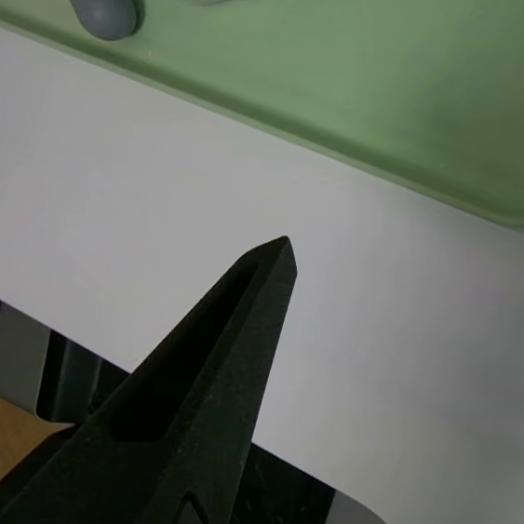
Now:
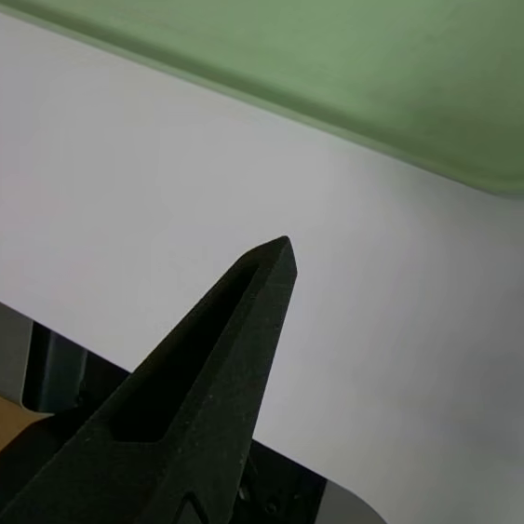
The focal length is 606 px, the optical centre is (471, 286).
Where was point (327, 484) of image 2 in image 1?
[334, 495]
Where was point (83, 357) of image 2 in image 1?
[97, 366]
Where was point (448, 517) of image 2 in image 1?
out of view
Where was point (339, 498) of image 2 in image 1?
[346, 509]
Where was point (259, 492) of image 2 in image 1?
[266, 504]
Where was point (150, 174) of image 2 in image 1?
[176, 198]
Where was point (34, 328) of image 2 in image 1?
[51, 336]
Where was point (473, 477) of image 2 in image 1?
[479, 492]
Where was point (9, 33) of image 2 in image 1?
[45, 62]
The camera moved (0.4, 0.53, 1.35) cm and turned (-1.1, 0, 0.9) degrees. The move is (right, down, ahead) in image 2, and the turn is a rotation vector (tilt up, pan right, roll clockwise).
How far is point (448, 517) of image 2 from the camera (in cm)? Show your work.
Same point in image 1: out of view, so can't triangulate
Depth by eye ≈ 24.1 cm
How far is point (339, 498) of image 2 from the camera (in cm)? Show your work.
Same point in image 1: (346, 509)
Lens distortion: small
Without the rotation = (346, 509) rotated by (1.1, 0, -0.9) degrees = (350, 498)
Disparity in x = 350 − 339 = 11 px
Pixels from centre = 350 − 471 = -121 px
Depth = (focal length × move right − pixels from centre × move ahead) ÷ disparity = (606 × 0.4 − (-121) × 1.35) ÷ 11 = (242.4 − (-163.35)) ÷ 11 = 405.75 ÷ 11 = 36.9 cm
